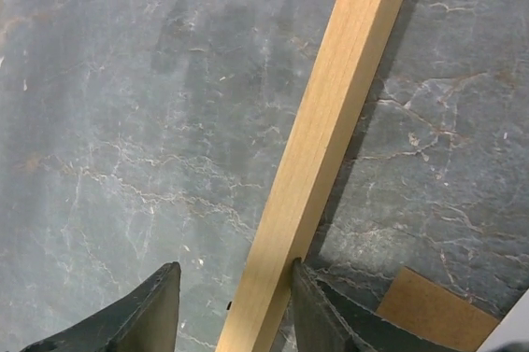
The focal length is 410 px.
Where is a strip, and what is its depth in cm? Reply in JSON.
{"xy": [364, 18], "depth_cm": 12.5}
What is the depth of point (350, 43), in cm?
12.9
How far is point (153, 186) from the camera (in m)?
0.202
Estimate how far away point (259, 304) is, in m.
0.150
